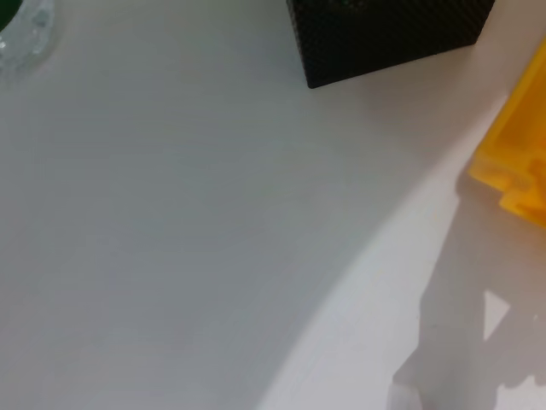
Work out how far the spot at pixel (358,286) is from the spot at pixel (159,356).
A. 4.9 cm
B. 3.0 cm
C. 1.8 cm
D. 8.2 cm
D

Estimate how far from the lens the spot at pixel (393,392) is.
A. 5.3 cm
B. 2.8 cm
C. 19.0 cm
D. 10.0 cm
C

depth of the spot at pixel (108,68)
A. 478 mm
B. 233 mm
B

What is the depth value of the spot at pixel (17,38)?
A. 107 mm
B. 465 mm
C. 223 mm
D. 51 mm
C

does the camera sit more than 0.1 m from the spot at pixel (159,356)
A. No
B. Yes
B

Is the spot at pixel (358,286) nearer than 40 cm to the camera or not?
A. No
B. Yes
B

